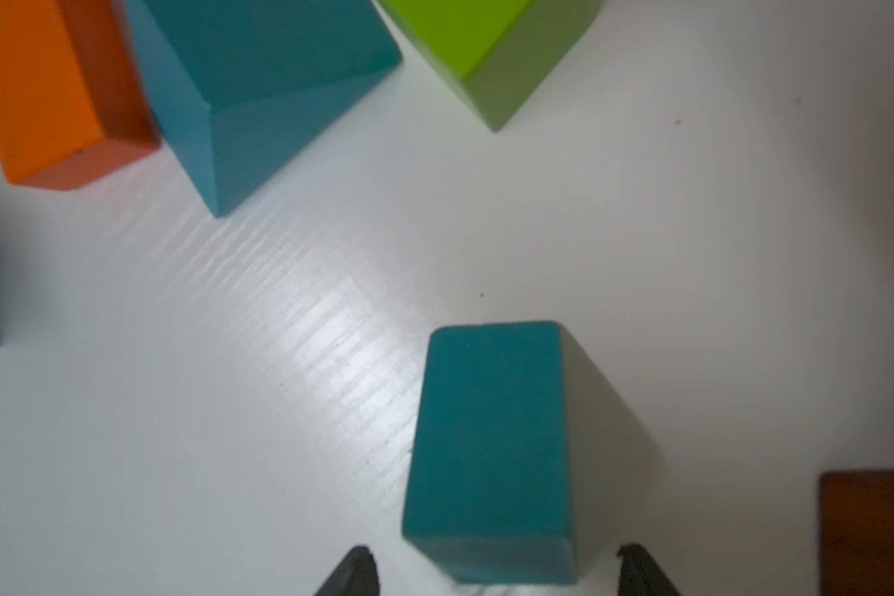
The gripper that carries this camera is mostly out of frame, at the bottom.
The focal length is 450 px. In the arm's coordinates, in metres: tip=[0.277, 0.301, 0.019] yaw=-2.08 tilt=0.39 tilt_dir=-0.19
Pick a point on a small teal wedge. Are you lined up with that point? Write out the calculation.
Small teal wedge: pixel (491, 438)
Where the gripper would land: (494, 569)
Gap right in the image ≈ 0.000 m
Gap up in the image ≈ 0.030 m
Image right, in the arm's axes = (cos(yaw), sin(yaw)) = (cos(-2.08), sin(-2.08)) = (-0.487, -0.873)
Image up, in the arm's axes = (-sin(yaw), cos(yaw)) = (0.873, -0.487)
Move = gap right × image right + gap up × image up = 0.000 × (-0.487, -0.873) + 0.030 × (0.873, -0.487) = (0.026, -0.015) m
New position = tip + move = (0.277, 0.301) + (0.026, -0.015) = (0.303, 0.286) m
Length of the move = √(0.026² + (-0.015)²) = 0.030 m
Lined up (within 0.02 m)? 0.030 ≥ 0.02, so no
